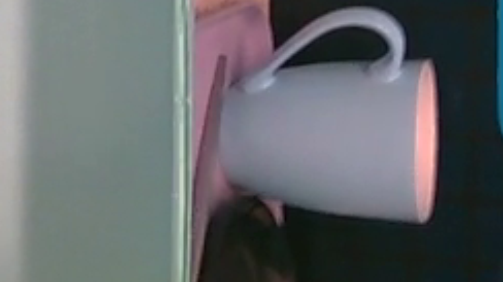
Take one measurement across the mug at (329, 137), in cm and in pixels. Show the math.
Real size ~ 10.5 cm
Endpoints: (321, 210), (344, 10)
Size in the image = sqrt((344 - 321)**2 + (210 - 10)**2) = 201 px
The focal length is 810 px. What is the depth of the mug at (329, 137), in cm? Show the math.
Depth = focal length * real size / size in the image = 810 * 10.5 / 201 = 42.3 cm
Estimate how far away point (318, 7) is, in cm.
52.0
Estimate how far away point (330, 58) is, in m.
0.47
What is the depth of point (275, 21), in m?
0.53
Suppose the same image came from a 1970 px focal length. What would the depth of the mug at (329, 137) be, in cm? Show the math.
Depth = focal length * real size / size in the image = 1970 * 10.5 / 201 = 102.9 cm
